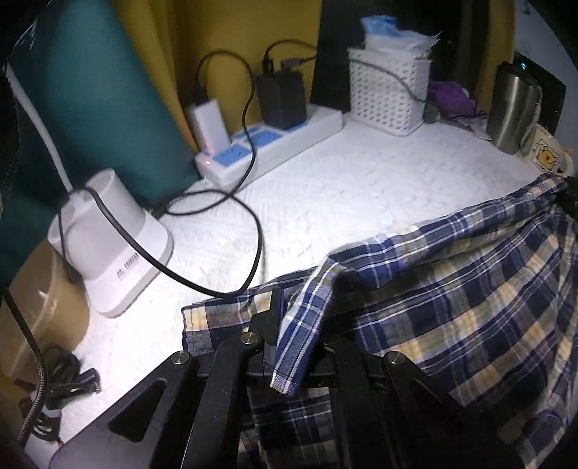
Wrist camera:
Tell me the distance between the camera and the pants at (451,299). I need it in centimetres.
10.3
What's the range from the camera to point (119,283) (centimetres)?
14.8
Give the depth of point (179,117) relative to the camera. I need it in centimetres.
17.0
Give the 3D distance separating point (119,283) and the pants at (451,299). I need it in centimetres.
24.6
Is point (433,279) further away from the camera than point (226,269)?
No.
How far does point (456,261) lie from the point of view of this shot (centimetres)?
11.8
How far back from the lens is point (437,288) (centimetres)?
10.9
